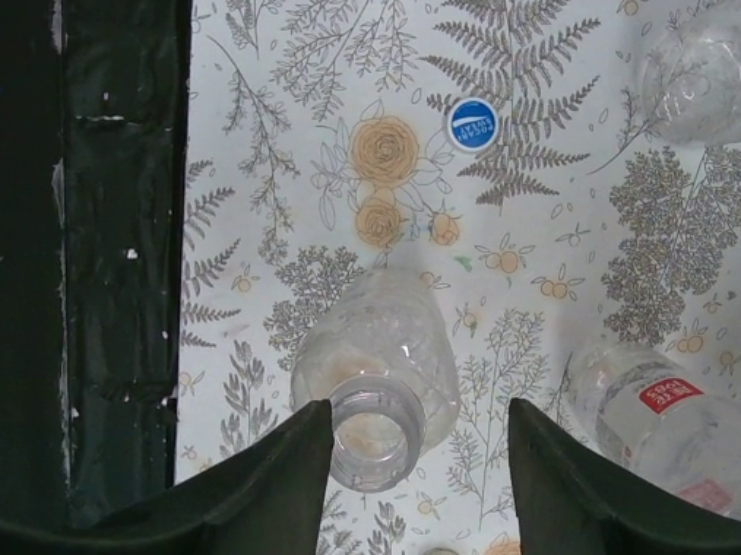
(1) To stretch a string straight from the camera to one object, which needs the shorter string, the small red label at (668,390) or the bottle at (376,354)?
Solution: The bottle.
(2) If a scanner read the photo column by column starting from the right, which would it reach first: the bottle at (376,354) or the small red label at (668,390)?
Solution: The small red label.
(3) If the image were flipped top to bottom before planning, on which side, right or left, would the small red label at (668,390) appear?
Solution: Right.
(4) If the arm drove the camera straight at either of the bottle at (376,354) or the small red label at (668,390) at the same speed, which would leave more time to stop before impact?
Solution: The small red label.
